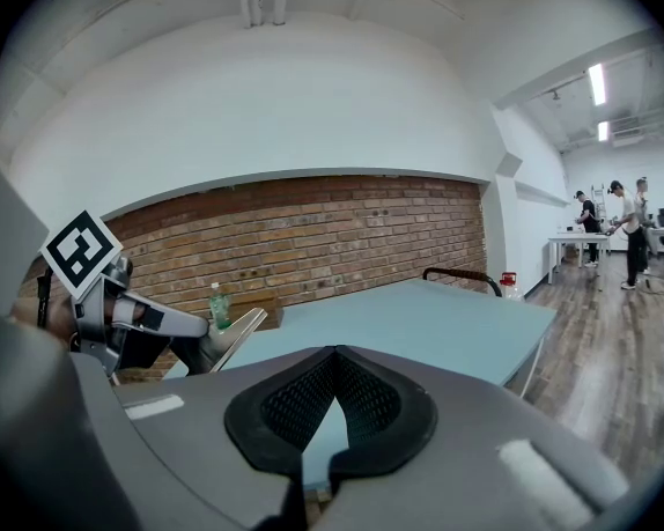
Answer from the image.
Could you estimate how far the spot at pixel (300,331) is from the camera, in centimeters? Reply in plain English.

From the lens, the spot at pixel (300,331) is about 60 centimeters away.

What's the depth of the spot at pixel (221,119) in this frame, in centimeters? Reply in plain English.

The camera sees the spot at pixel (221,119) at a depth of 63 centimeters.

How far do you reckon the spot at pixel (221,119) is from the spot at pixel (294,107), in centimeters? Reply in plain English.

The distance of the spot at pixel (221,119) from the spot at pixel (294,107) is about 38 centimeters.

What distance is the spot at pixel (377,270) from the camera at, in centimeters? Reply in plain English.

The spot at pixel (377,270) sits 101 centimeters from the camera.

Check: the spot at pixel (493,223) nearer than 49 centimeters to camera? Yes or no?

No

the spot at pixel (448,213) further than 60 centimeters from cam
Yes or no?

Yes

